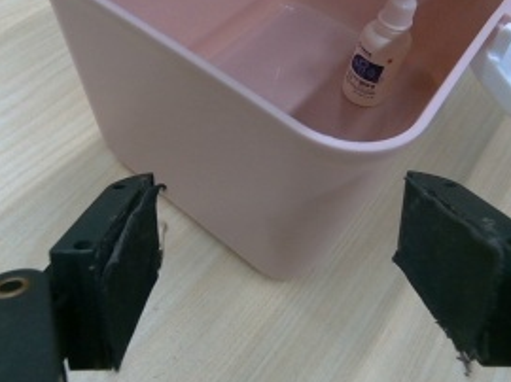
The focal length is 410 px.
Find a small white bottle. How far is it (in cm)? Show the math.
Pixel: (385, 42)
Opposite edges: (362, 30), (406, 53)
Apparent size = sqrt((406 - 362)^2 + (53 - 30)^2) = 50 px
Actual size ≈ 3.0 cm
Depth = focal length * actual size / apparent size = 410 * 3.0 / 50 = 24.6 cm
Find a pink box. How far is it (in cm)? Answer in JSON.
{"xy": [211, 27], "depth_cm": 29.1}
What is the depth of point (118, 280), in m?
0.074
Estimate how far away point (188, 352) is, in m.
0.192
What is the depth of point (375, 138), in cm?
27.3
